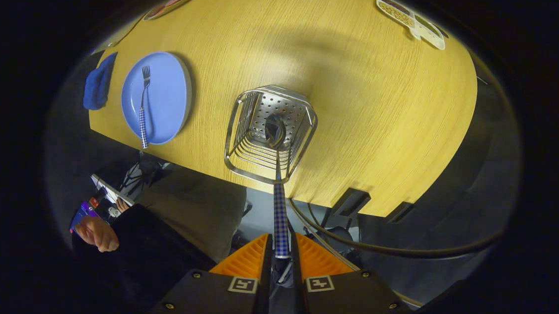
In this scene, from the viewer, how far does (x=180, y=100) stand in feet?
0.726

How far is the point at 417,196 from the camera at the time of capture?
0.885 ft

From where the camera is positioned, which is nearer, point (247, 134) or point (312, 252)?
point (312, 252)

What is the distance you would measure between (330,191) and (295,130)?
0.155 m

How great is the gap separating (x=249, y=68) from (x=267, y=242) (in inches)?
9.59

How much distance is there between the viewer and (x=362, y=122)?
8.52 inches

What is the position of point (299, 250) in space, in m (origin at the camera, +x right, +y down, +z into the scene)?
(0.014, 0.078, 0.099)

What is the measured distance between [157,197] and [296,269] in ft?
1.453

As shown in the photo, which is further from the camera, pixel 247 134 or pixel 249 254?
pixel 247 134

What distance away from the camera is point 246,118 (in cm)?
20.8

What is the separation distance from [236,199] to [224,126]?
1.133 feet

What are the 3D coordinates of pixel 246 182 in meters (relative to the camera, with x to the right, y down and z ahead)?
(-0.066, 0.057, 0.316)

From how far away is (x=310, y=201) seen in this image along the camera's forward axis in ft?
1.035

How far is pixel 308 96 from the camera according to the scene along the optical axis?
209mm

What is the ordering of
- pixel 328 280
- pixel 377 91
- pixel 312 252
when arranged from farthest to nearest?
1. pixel 377 91
2. pixel 312 252
3. pixel 328 280

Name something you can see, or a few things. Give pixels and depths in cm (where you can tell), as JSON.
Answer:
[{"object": "wooden table", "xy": [384, 110], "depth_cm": 19.9}, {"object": "spoon", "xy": [279, 185]}, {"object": "blue plate", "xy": [170, 100], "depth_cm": 22.4}, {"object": "wire cutlery holder", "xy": [271, 105]}]

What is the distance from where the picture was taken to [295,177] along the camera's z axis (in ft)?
0.960

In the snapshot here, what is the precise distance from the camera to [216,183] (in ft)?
1.668
